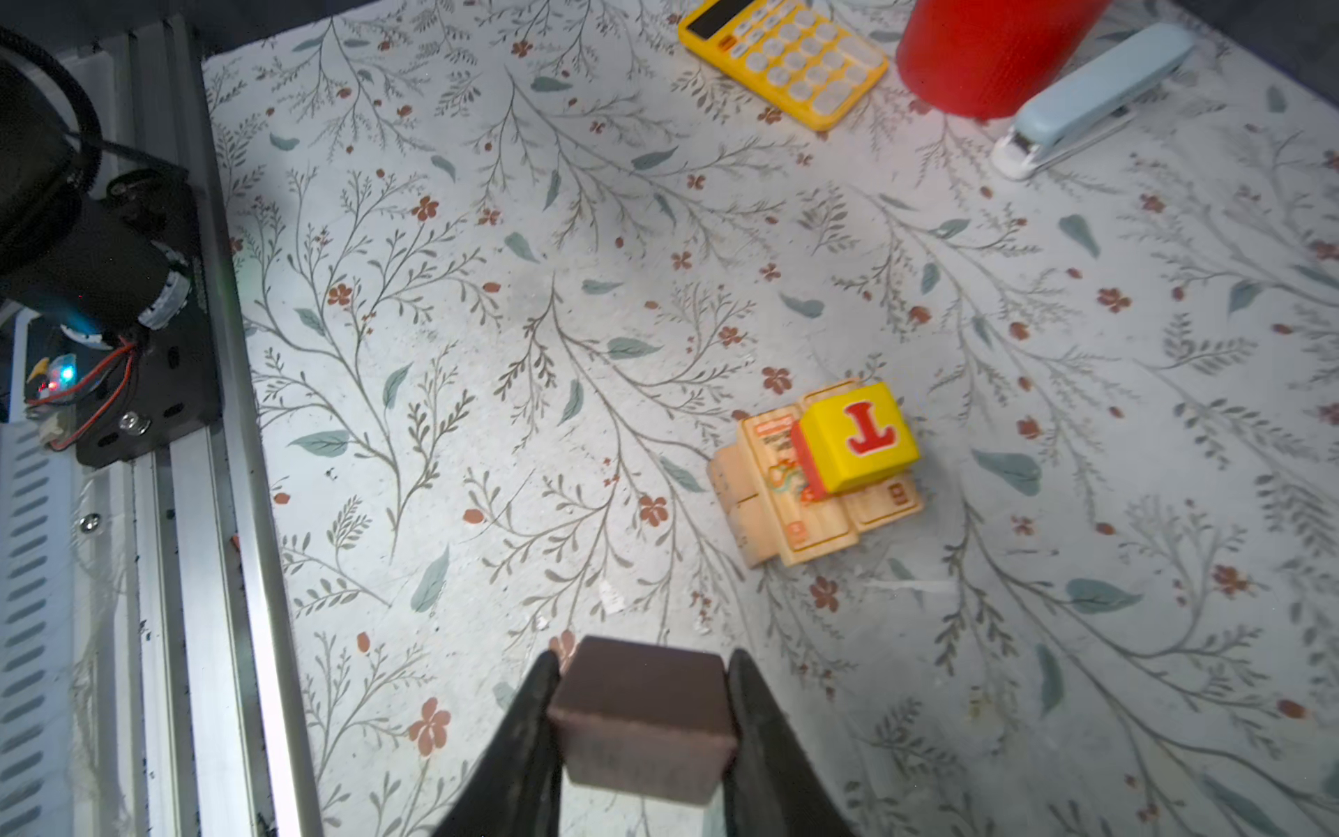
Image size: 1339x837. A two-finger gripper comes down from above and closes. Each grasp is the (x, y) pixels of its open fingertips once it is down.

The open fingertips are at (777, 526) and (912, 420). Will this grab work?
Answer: Yes

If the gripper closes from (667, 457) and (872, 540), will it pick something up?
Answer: No

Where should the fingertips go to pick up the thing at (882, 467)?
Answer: [[769, 400], [861, 540]]

